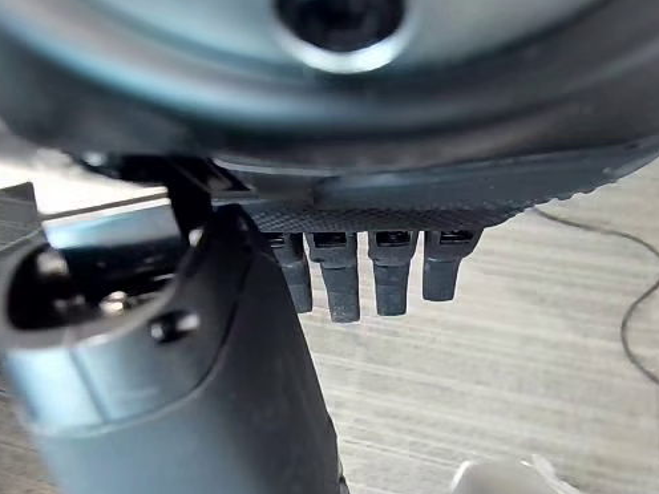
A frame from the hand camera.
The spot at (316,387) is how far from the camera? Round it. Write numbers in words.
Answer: Three inches.
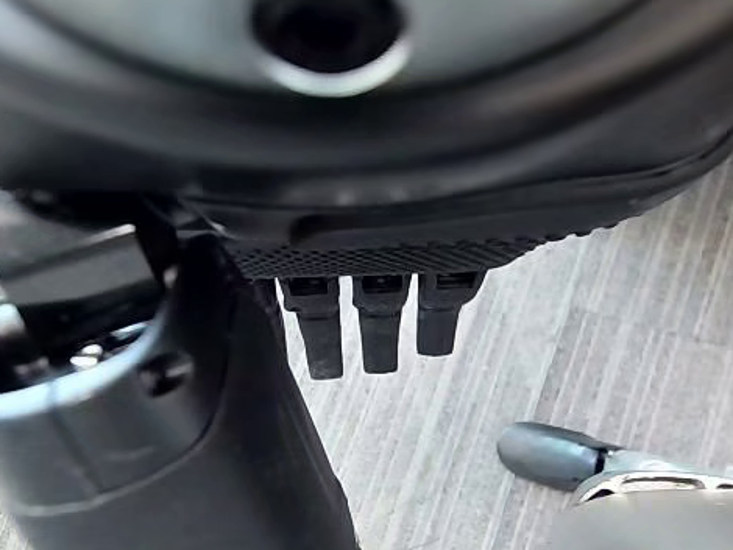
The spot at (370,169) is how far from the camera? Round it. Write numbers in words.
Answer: Two inches.
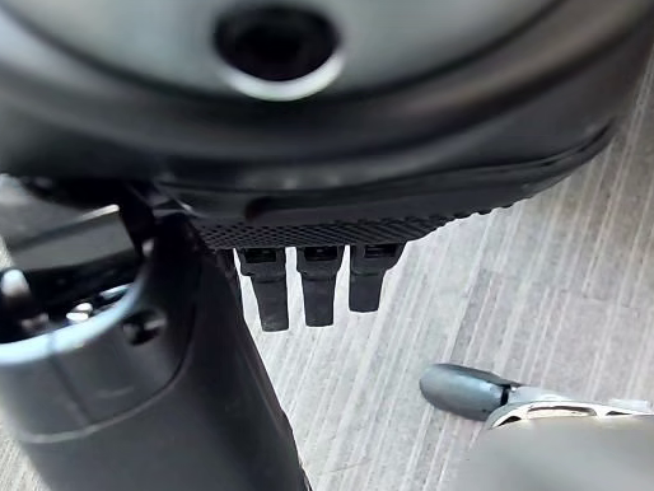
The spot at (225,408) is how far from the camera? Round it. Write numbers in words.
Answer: Three inches.
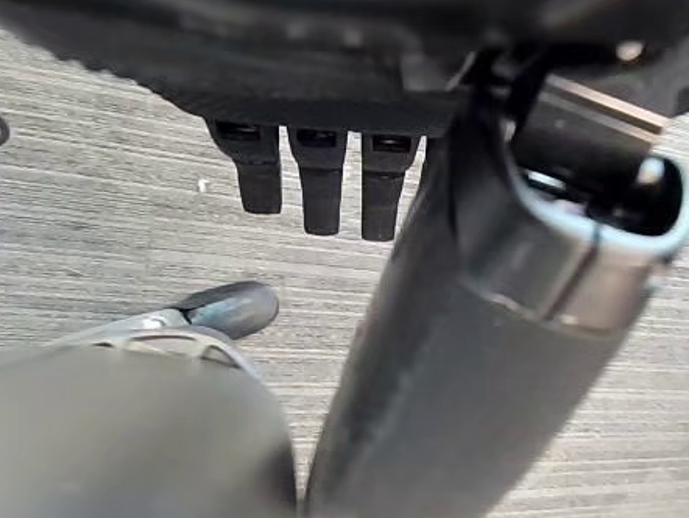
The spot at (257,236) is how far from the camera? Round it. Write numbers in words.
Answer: Twenty-six inches.
